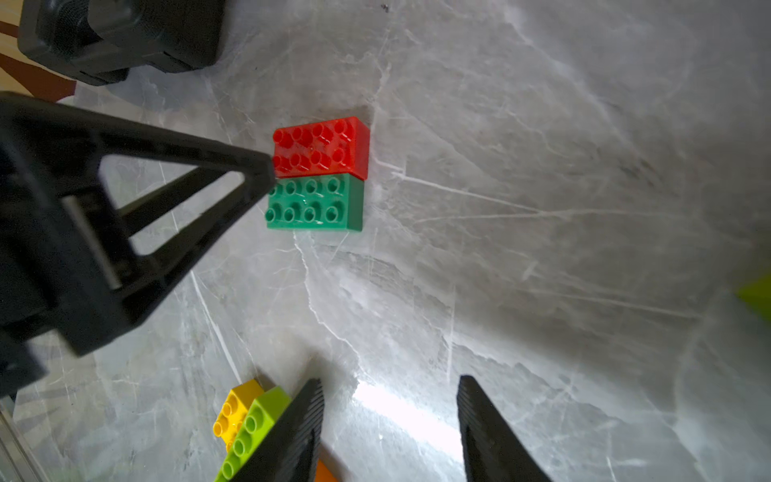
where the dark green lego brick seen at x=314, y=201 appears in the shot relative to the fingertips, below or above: above
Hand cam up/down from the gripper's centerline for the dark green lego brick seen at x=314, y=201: up
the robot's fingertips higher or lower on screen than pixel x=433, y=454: higher
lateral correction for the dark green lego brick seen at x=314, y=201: left
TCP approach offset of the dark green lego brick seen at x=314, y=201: 3.9 in
